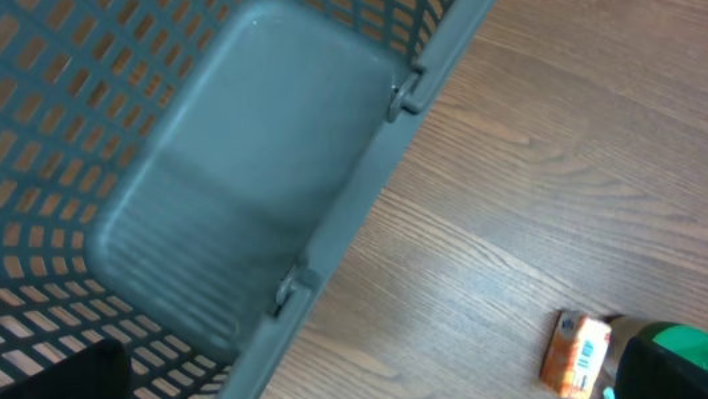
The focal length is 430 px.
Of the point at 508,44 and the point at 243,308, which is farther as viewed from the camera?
the point at 508,44

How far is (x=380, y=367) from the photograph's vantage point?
437 mm

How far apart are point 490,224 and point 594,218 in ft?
0.353

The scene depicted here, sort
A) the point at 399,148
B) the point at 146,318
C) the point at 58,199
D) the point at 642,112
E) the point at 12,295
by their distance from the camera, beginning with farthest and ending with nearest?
the point at 642,112
the point at 146,318
the point at 58,199
the point at 12,295
the point at 399,148

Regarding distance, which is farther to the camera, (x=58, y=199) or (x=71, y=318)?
(x=58, y=199)

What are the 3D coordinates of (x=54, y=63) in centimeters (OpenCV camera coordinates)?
(-23.1, -10.5, 33.6)

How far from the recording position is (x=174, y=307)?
17.24 inches

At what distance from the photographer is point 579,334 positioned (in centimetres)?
8.3

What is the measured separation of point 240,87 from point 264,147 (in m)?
0.073

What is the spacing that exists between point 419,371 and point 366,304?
86mm

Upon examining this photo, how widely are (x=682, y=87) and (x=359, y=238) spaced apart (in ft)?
1.260

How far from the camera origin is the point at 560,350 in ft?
0.298

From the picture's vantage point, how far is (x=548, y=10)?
0.490 meters

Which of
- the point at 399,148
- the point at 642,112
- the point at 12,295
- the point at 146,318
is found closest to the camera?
the point at 399,148

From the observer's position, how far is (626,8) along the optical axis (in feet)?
1.581

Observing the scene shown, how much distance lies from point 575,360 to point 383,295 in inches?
14.60

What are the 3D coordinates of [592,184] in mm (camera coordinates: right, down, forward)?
(251, -15, 451)

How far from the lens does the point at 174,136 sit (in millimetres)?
469

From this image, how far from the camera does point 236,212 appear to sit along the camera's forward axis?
1.483 feet

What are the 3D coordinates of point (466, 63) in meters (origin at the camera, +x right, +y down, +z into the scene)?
(0.125, -0.152, 0.486)

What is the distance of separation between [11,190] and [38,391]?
0.364m

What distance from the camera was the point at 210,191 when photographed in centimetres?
45.7

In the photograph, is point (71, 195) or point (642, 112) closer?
point (71, 195)
